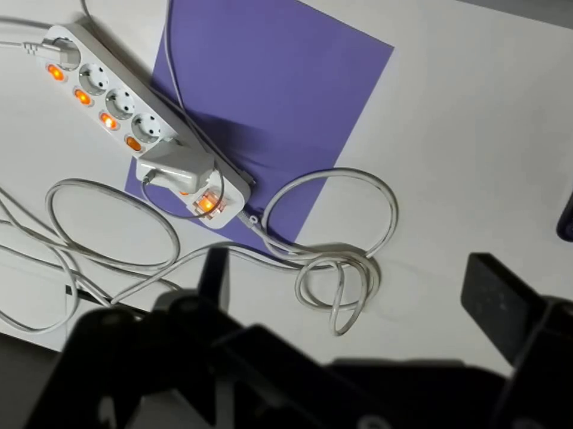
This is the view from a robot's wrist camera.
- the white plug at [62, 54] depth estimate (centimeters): 50.2
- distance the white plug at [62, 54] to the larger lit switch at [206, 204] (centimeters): 24.6
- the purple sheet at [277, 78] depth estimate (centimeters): 53.1
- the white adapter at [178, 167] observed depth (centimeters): 48.5
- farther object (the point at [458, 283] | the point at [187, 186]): point at [458, 283]
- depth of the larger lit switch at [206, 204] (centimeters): 57.9
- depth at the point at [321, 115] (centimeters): 54.3
